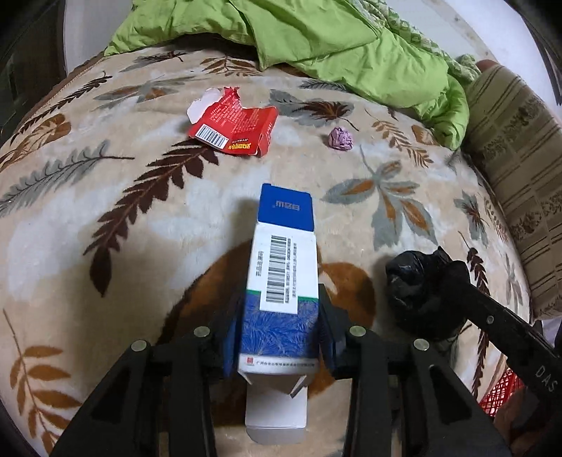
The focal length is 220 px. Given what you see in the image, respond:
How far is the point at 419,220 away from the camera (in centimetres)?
22.0

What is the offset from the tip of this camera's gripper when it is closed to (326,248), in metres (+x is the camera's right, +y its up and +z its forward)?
(0.035, 0.024, 0.030)

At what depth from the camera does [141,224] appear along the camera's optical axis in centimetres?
12.6

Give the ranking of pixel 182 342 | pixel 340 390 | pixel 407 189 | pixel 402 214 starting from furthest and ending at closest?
pixel 407 189
pixel 402 214
pixel 340 390
pixel 182 342

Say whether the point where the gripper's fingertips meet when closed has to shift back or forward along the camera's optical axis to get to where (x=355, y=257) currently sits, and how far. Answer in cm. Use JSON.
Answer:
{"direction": "forward", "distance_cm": 3.4}

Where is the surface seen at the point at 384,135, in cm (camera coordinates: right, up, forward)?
(18.0, 17.2, 31.6)

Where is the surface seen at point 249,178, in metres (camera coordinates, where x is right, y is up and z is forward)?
(-0.026, 0.048, 0.177)

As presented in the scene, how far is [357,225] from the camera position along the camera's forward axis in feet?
0.608

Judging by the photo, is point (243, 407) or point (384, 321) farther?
point (384, 321)

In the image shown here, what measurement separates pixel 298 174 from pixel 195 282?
0.132 meters

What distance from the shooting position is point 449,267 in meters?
0.119

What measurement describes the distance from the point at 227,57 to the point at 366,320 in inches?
19.32

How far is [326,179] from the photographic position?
0.673 feet

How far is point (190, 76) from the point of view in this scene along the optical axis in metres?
0.260

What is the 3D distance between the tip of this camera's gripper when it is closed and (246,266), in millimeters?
26

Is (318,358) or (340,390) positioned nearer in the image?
(318,358)

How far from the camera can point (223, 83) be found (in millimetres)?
263

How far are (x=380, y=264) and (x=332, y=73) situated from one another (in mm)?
468

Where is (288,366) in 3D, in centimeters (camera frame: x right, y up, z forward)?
(0.3, -5.4, 7.7)

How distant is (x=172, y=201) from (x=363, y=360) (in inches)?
5.89

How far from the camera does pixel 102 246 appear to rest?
10.7 cm

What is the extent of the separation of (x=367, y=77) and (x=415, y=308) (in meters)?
0.530

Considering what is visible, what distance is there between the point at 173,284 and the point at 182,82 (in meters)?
0.300

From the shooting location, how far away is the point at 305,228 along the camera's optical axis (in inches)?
4.77

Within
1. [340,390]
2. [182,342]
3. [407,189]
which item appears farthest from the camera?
[407,189]

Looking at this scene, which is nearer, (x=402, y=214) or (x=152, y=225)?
(x=152, y=225)

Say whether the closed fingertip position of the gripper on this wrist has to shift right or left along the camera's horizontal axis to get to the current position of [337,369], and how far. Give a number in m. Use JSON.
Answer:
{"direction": "right", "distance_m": 0.021}
